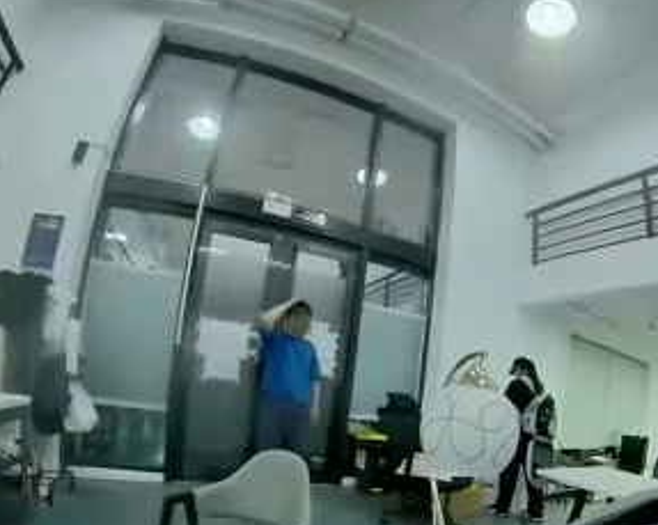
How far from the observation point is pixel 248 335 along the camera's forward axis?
3.154m

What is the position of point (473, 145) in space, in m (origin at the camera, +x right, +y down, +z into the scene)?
(1.764, -1.554, 4.371)

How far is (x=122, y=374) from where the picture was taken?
2680 mm

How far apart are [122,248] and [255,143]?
165.1 cm

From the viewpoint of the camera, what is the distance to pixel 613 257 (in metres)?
3.053

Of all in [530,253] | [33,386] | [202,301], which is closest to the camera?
[33,386]

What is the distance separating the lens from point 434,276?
156.27 inches

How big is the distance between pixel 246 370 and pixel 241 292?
28.59 inches

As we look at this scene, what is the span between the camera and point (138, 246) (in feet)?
9.986

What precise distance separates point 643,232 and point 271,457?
13.004ft

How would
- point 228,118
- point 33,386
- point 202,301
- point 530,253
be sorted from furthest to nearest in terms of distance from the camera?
point 530,253
point 228,118
point 202,301
point 33,386

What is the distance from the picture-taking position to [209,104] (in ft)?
12.004

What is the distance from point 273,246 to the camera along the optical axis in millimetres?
3469

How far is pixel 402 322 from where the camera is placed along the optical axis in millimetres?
3749

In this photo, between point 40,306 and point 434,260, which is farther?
point 434,260

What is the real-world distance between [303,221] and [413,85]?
89.43 inches

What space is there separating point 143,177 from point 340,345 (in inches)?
96.28

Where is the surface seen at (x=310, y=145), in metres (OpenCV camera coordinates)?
(-0.200, -1.268, 3.925)

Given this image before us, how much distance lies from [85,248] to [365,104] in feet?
11.097

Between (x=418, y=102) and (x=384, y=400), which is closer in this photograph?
(x=384, y=400)

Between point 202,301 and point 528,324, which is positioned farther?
point 528,324

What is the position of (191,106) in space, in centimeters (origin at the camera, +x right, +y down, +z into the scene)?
(-137.4, -164.3, 358.3)

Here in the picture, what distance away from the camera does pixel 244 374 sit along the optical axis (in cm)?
303.4
